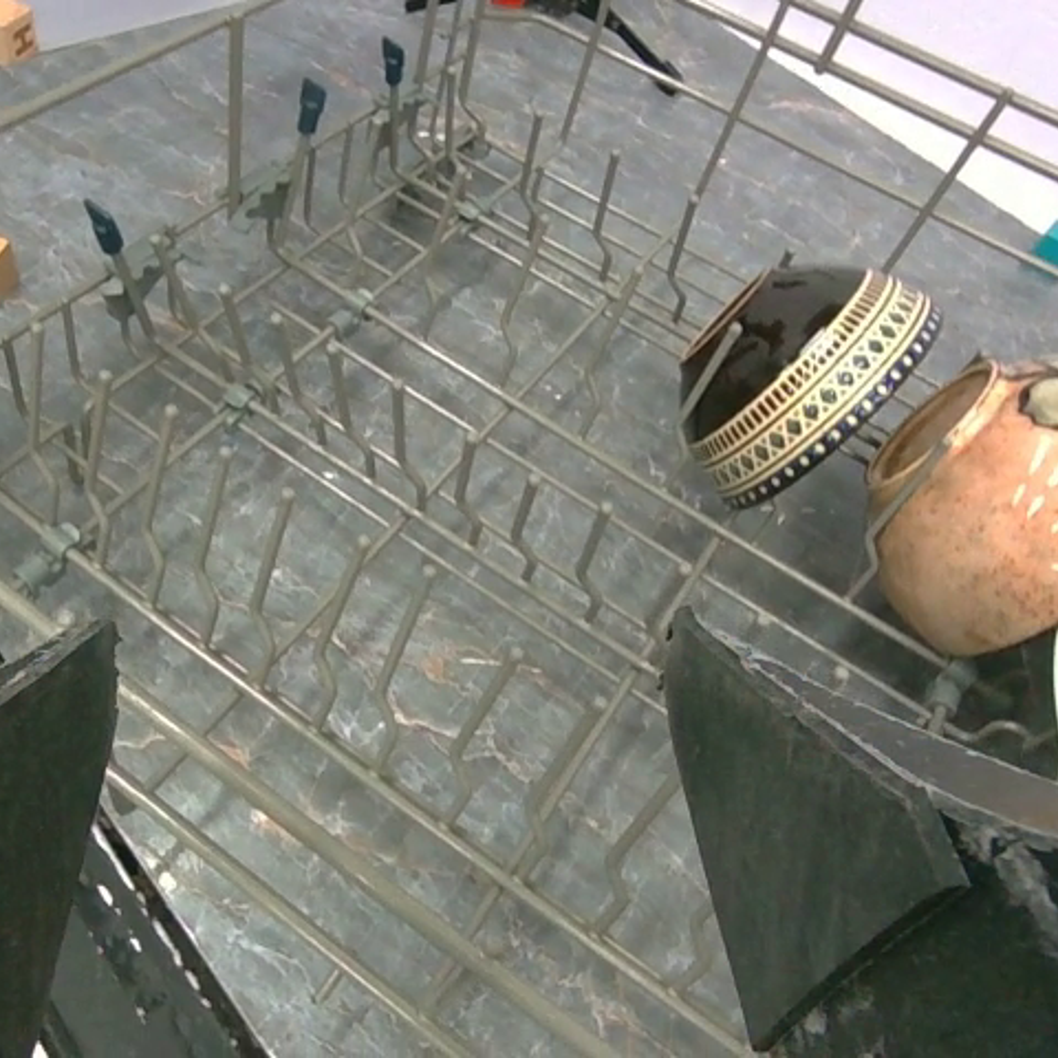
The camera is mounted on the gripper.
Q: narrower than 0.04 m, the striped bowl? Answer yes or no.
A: No.
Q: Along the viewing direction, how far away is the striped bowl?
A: 0.351 m.
